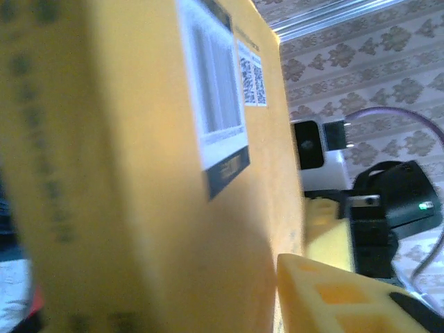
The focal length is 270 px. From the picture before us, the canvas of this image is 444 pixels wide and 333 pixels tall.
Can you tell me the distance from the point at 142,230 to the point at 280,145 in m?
0.10

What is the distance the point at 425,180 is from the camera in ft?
0.81

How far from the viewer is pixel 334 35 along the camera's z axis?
0.75m

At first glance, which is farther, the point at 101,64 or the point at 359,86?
the point at 359,86

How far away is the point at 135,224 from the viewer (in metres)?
0.04

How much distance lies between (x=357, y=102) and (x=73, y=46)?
0.81 m

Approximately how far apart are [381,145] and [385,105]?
106mm

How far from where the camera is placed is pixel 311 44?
0.77 m

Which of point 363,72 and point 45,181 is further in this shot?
point 363,72

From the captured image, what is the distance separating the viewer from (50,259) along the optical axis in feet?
0.16

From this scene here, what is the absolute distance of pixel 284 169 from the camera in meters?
0.14

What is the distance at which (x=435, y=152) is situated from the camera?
0.69m

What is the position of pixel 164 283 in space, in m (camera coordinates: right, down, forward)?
(-0.011, 0.021, 0.047)

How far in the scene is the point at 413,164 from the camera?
0.850 ft

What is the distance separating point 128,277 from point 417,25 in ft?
2.98

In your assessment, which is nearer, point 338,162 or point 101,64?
point 101,64

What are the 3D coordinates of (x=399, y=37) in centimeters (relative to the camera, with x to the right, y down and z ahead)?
(46.1, -34.1, 70.2)

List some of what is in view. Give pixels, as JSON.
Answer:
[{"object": "cover", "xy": [152, 209]}]
